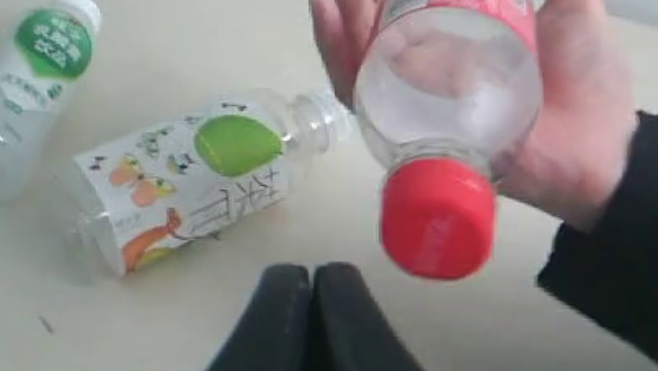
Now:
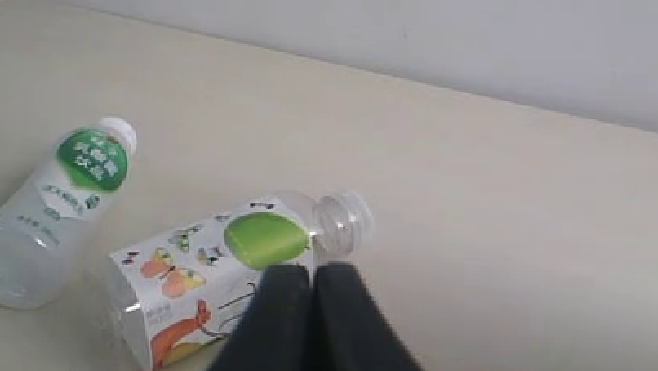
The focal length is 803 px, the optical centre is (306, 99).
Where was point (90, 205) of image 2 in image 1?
[53, 94]
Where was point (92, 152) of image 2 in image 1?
[53, 36]
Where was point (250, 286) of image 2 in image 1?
[223, 195]
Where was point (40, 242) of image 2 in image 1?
[1, 138]
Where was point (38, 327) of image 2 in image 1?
[4, 222]
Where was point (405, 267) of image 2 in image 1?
[380, 164]
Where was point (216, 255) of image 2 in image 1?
[186, 162]
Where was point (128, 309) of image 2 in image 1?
[96, 217]
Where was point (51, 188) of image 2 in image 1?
[11, 78]
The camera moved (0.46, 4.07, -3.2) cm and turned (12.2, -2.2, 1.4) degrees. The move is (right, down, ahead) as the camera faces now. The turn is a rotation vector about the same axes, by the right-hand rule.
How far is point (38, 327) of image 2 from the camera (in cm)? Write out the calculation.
Same point in image 1: (4, 222)
Lens distortion: small
Corrected for the turn = (4, 222) rotated by (-12.2, 2.2, -1.4) degrees = (28, 410)
Shift in y = 410 − 327 = 83 px
Pixels from centre = 410 − 99 = 311 px
Depth = (focal length × move down − pixels from centre × move ahead) ÷ shift = (803 × 4.07 − 311 × (-3.2)) ÷ 83 = (3268.21 − (-995.2)) ÷ 83 = 4263.41 ÷ 83 = 51.4 cm
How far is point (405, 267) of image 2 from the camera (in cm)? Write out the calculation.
Same point in image 1: (380, 164)
Lens distortion: small
Corrected for the turn = (380, 164) rotated by (-12.2, 2.2, -1.4) degrees = (419, 340)
Shift in y = 340 − 267 = 73 px
Pixels from centre = 340 − 99 = 241 px
Depth = (focal length × move down − pixels from centre × move ahead) ÷ shift = (803 × 4.07 − 241 × (-3.2)) ÷ 73 = (3268.21 − (-771.2)) ÷ 73 = 4039.41 ÷ 73 = 55.3 cm
